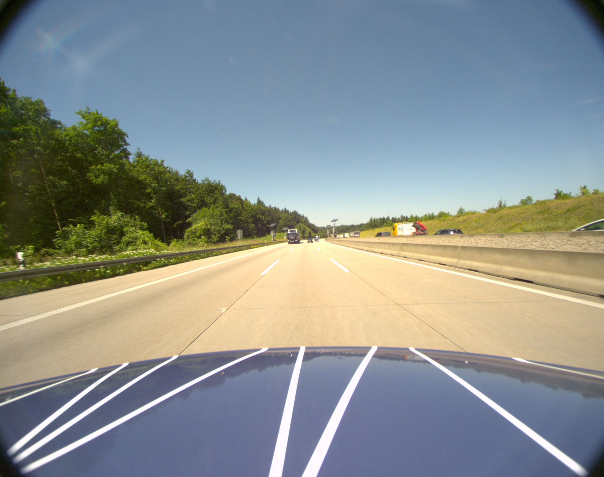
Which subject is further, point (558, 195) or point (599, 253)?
point (558, 195)

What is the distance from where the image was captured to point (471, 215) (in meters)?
47.9

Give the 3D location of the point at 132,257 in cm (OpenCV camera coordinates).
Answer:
(-936, 93, 1165)

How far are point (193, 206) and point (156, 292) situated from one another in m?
53.6

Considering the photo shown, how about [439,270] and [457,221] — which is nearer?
[439,270]

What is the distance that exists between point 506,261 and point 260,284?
860 cm

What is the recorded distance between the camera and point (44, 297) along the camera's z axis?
6712 millimetres

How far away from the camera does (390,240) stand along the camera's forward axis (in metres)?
23.7

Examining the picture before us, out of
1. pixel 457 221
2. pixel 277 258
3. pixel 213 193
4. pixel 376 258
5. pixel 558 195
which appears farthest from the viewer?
pixel 213 193

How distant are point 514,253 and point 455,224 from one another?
51.8 metres

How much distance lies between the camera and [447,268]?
10.2m

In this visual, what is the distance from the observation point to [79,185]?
2927 centimetres

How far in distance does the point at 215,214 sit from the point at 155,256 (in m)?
31.7

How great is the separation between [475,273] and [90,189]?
1740 inches

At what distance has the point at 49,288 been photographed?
7.36m

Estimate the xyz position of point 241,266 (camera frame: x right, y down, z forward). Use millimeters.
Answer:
(-3801, 1577, 13173)

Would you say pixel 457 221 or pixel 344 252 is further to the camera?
pixel 457 221

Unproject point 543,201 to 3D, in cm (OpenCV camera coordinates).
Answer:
(3831, -634, 3387)

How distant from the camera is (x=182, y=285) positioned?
7.94 m

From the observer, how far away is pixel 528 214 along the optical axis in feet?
110

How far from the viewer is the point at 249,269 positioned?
461 inches

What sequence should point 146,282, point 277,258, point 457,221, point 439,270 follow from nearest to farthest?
point 146,282 < point 439,270 < point 277,258 < point 457,221

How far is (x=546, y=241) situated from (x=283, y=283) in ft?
36.8
